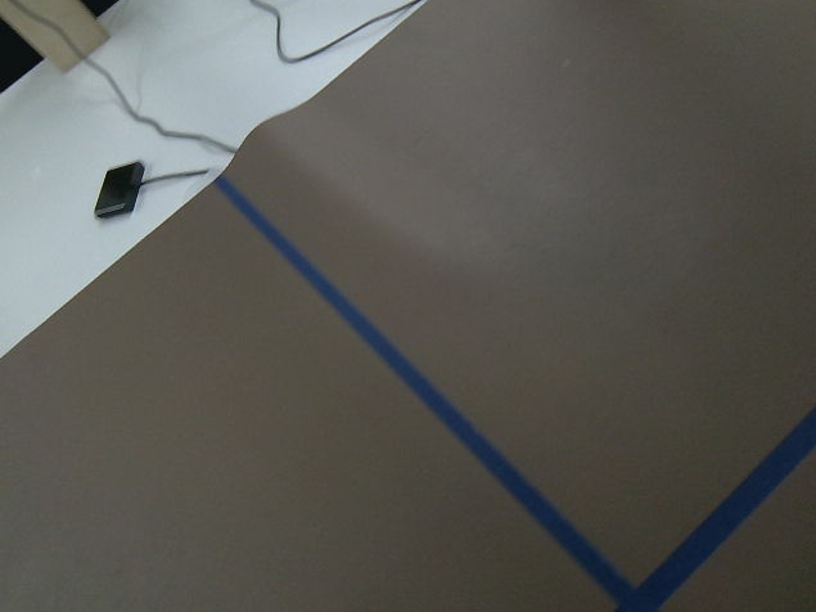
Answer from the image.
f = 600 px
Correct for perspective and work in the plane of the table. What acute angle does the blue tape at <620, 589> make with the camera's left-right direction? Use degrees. Approximately 50°
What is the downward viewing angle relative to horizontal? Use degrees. Approximately 54°
